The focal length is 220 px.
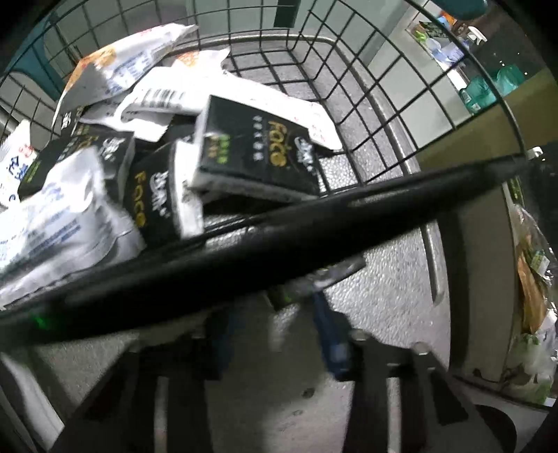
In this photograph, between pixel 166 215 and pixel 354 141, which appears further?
pixel 354 141

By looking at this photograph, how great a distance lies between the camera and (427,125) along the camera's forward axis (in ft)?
1.674

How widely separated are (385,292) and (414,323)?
0.150 feet

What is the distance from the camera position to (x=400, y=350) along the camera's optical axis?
68 mm

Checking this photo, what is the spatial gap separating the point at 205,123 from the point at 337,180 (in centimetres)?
9.8

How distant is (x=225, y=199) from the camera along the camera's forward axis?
131 millimetres

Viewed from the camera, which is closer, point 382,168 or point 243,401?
point 243,401

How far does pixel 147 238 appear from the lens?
0.284 feet

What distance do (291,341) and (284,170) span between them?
10.4cm

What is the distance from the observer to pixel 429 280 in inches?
5.74

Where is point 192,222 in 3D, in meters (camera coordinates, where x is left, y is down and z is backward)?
(0.038, -0.006, -0.091)

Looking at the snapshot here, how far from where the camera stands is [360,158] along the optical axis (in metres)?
0.149

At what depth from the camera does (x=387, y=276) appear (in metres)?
0.141

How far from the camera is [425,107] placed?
0.489 meters

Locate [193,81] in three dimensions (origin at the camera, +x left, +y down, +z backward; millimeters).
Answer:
(53, -99, -102)

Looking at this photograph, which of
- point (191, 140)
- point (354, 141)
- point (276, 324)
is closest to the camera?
point (191, 140)

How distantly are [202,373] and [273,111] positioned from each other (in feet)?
0.461

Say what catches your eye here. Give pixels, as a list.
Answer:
- black wire basket (366,115)
- thin black pack (314,279)
